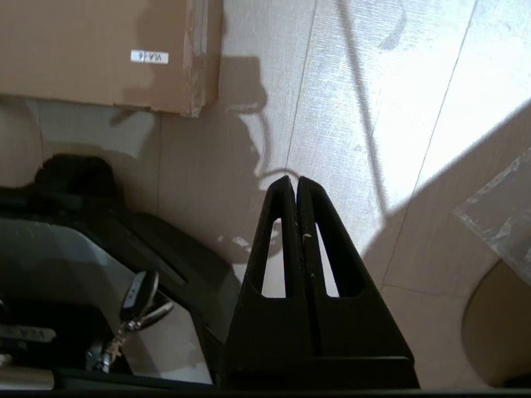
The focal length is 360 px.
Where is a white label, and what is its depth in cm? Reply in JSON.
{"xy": [144, 57], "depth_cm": 38.1}
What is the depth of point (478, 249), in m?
0.59
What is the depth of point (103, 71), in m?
0.39
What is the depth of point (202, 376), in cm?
43.3
